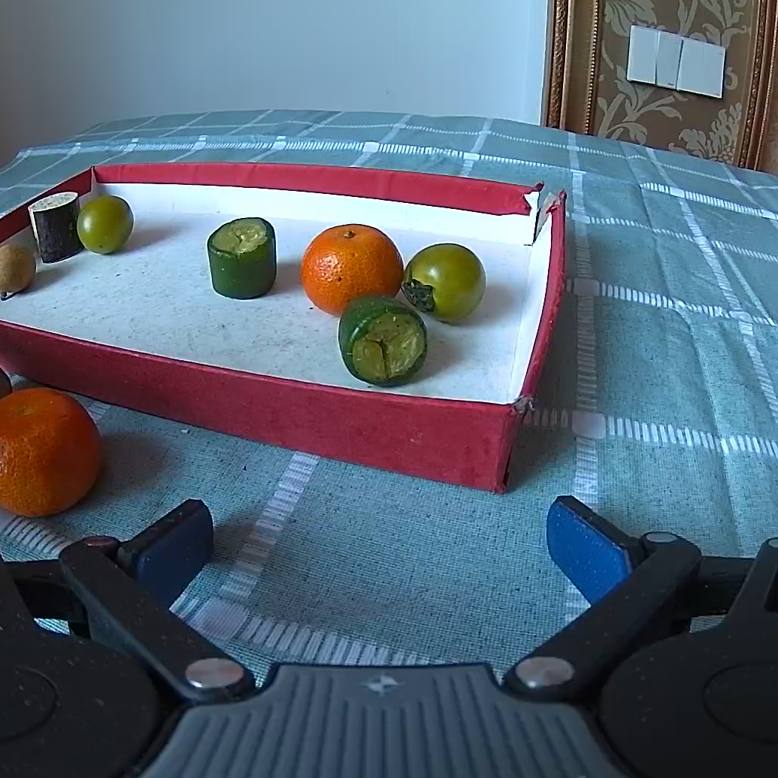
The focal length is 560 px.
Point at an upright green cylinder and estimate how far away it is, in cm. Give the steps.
Pixel: (241, 256)
Opposite edges: (208, 260), (276, 257)
Apparent size = sqrt((276 - 208)^2 + (260 - 257)^2) = 68 px
True size ≈ 3.1 cm
Distance = focal length * true size / apparent size = 560 * 3.1 / 68 = 25.5 cm
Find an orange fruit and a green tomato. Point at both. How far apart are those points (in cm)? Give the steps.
Orange fruit: at (350, 267), depth ≈ 22.4 cm
Green tomato: at (445, 283), depth ≈ 22.0 cm
Gap in the image plane ≈ 3.8 cm
Depth gap = 22.4 - 22.0 = 0.4 cm
Distance = sqrt(gap in the image plane^2 + depth gap^2) = sqrt(3.8^2 + 0.4^2) = 3.8 cm
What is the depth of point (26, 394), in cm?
15.3
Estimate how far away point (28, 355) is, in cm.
19.3
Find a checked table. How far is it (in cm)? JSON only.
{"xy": [723, 359], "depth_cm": 21.8}
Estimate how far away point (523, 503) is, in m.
0.162
